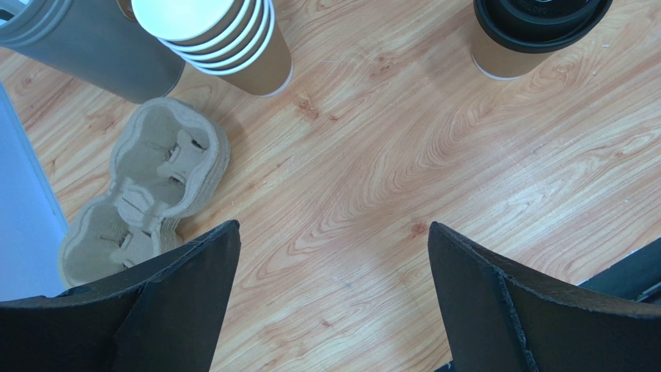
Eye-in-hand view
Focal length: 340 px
Need depth of the surface at x=75, y=31 from the camera. In millimeters, please. Number only.
Answer: 277
Distance of the surface at x=519, y=160 from the lens? In millimeters, please. Number only.
Answer: 311
Does the surface at x=573, y=92 fall at a range of less than 130 millimeters from the camera? (yes/no)
Answer: no
What's the range from the camera to the surface at x=252, y=92? In millimeters, please. Number only.
Answer: 353
what is distance of the surface at x=632, y=45 to the camera
In millimeters, please. Number only.
Answer: 300
Between the surface at x=573, y=92 and the surface at x=480, y=119, how far is it? In millimeters, please. Number only.
Answer: 85
How far from the surface at x=75, y=31 is the surface at x=627, y=39? In millimeters, please. Number only.
Answer: 484
